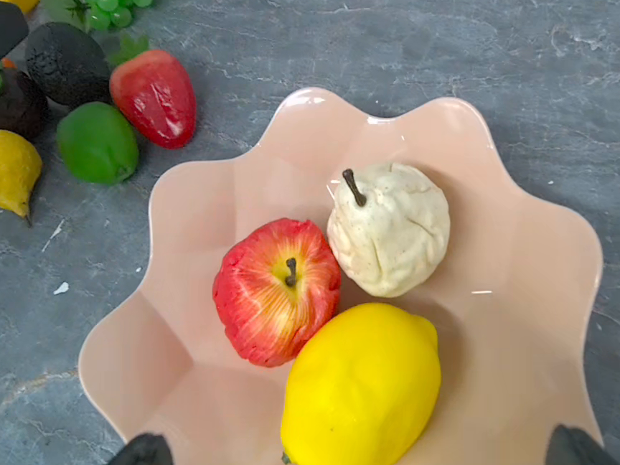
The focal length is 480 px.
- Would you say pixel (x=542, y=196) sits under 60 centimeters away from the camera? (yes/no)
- yes
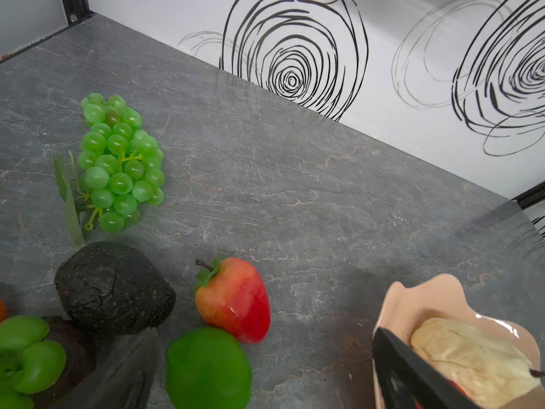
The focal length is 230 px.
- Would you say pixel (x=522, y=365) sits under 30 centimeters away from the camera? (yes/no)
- yes
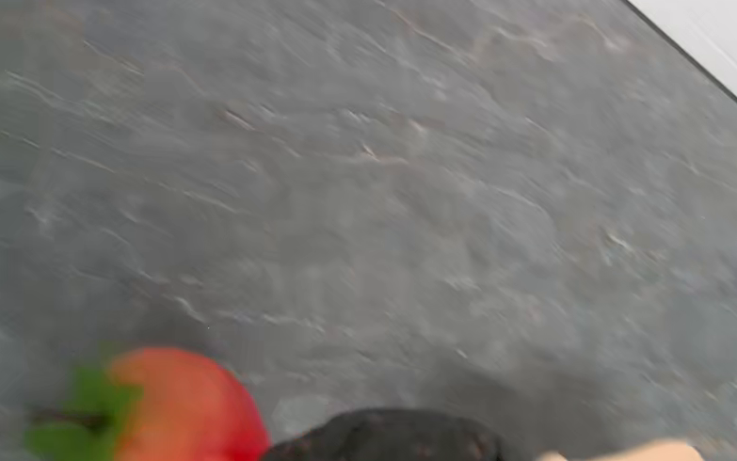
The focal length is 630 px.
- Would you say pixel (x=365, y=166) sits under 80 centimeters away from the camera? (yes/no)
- yes
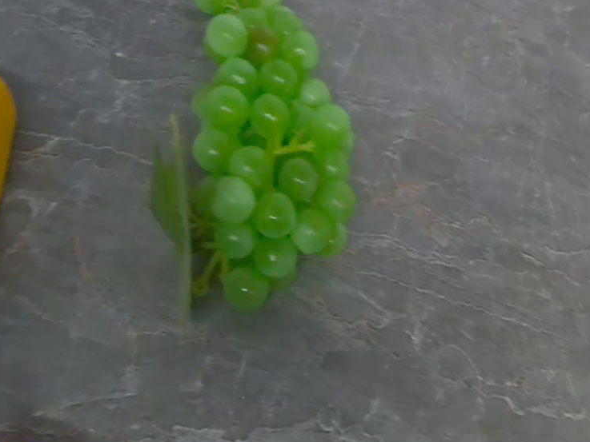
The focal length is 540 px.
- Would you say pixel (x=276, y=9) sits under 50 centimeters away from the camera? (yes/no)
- yes
